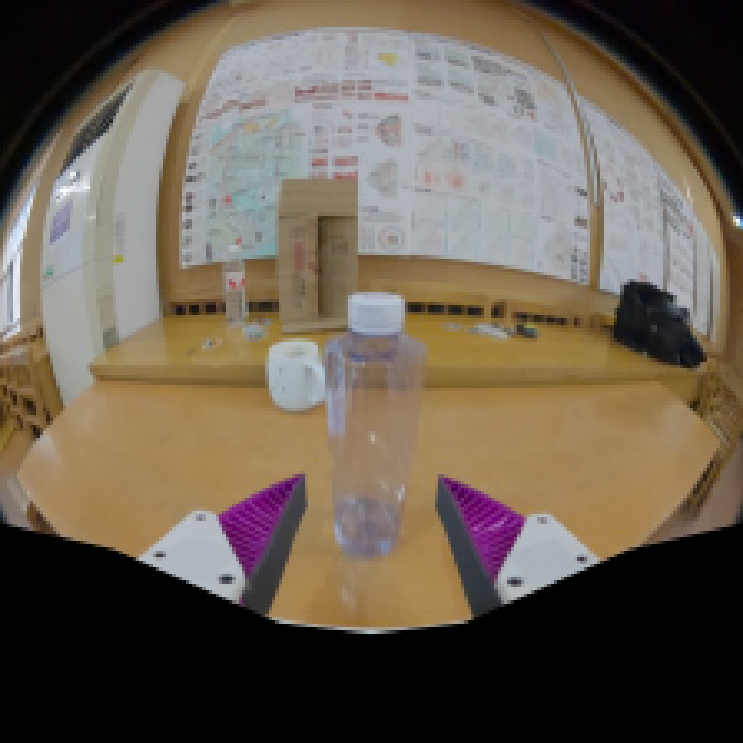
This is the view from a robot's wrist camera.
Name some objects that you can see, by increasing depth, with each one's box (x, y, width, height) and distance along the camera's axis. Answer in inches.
- clear plastic bottle: [325, 292, 100, 265]; 6.3 in
- white mug: [265, 342, 60, 69]; 16.8 in
- clear plastic bottle: [222, 245, 27, 80]; 27.3 in
- brown cardboard box: [275, 179, 83, 153]; 28.3 in

